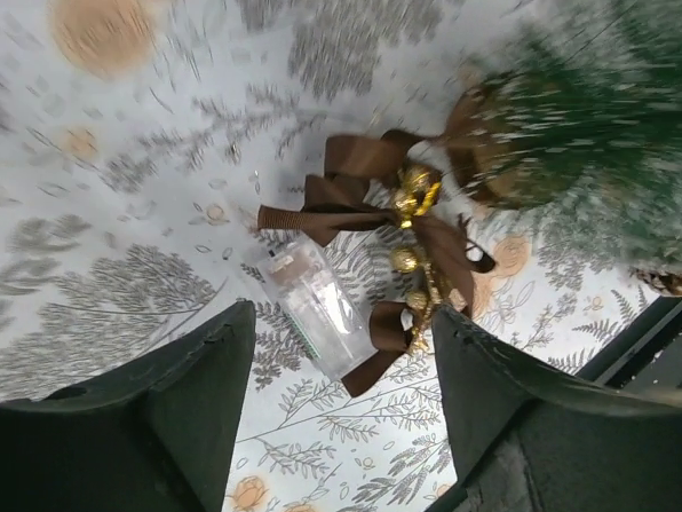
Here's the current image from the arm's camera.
Check whether the distance from the camera to the bow at 355,221 exceeds 30 centimetres. True or false? -> false
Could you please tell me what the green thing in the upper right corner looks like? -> Artificial pine-like greenery
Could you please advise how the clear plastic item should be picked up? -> Grip it gently by its long sides, taking care not to snag the ribbon touching it.
Distance from the bow at 355,221 to point 113,236, in cm? Just the number. -> 11.4
What's the camera's distance to point 396,345, in cm? Just the number. -> 23.9
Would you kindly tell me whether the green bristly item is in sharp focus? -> No, the green bristly item looks blurry.
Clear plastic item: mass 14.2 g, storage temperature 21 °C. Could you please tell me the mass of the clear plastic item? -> The clear plastic item has a mass of 14.2 g.
